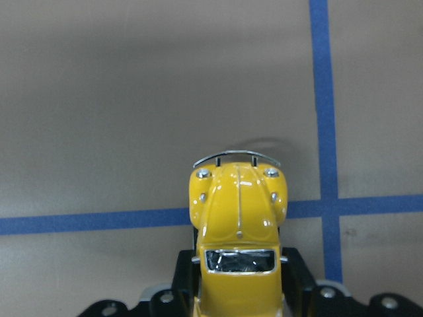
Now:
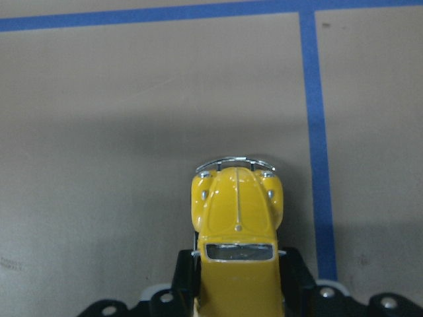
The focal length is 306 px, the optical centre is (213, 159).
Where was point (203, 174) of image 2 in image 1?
moved
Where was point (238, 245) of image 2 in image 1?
moved
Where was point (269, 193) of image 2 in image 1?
moved
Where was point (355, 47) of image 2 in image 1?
[382, 260]
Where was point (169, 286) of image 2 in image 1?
on the gripper
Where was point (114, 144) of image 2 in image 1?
out of view
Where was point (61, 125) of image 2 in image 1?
out of view
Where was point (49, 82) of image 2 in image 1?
[43, 308]
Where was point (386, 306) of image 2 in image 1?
on the gripper
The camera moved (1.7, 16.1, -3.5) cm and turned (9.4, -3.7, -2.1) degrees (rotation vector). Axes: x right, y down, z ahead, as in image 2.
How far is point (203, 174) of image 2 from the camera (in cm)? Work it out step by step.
Match in image 1: it moved, so can't triangulate
Depth ≈ 16.4 cm
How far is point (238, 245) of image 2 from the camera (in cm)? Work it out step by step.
Match in image 1: it moved, so can't triangulate
Depth ≈ 13.9 cm
